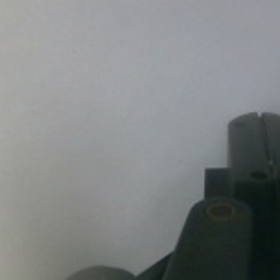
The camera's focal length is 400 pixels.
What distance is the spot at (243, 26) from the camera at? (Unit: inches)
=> 4.6
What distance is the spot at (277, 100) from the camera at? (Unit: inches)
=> 4.3
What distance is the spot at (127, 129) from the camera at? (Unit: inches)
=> 4.9
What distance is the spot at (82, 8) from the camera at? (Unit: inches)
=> 5.5
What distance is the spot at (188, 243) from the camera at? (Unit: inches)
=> 2.4
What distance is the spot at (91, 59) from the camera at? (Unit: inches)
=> 5.3
